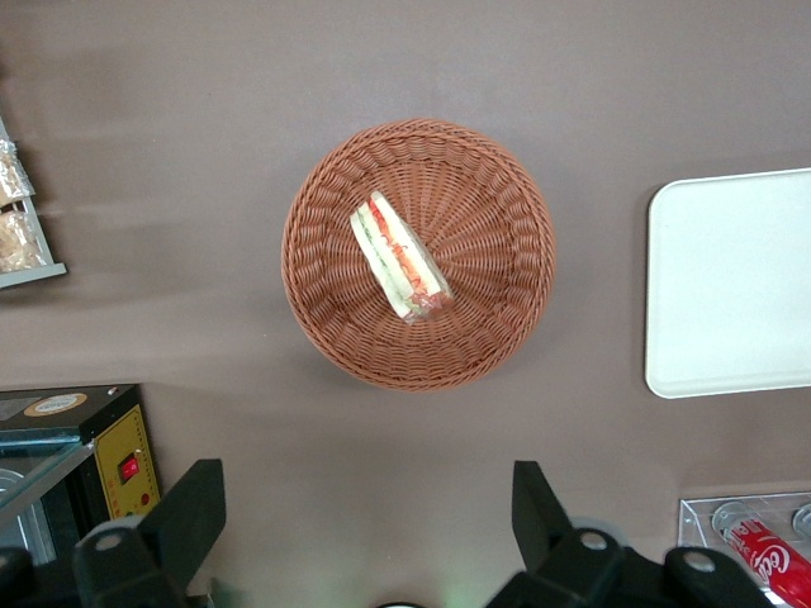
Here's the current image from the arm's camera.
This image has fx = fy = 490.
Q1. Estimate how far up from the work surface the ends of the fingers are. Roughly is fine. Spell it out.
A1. Four hundred thirty-five millimetres

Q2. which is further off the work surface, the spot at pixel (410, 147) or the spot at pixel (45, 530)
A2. The spot at pixel (45, 530)

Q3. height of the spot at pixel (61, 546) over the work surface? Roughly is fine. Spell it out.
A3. One hundred forty-two millimetres

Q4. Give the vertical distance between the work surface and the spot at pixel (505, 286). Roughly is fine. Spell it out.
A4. Sixteen millimetres

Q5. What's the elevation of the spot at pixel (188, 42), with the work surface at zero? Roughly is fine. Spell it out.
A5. Zero millimetres

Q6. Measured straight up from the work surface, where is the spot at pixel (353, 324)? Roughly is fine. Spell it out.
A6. Sixteen millimetres

